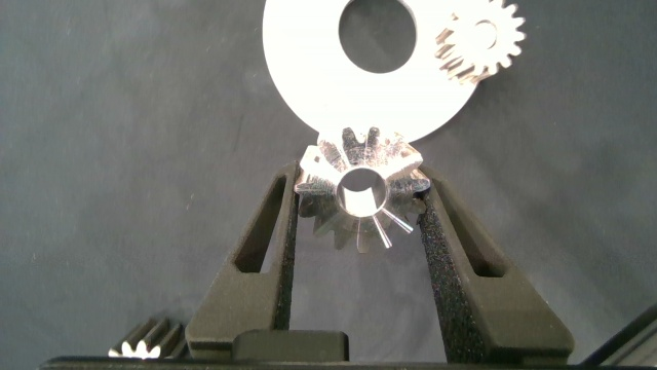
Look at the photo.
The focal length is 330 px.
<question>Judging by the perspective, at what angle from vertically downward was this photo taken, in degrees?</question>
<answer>7°</answer>
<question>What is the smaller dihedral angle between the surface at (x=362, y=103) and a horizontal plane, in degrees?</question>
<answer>7°</answer>
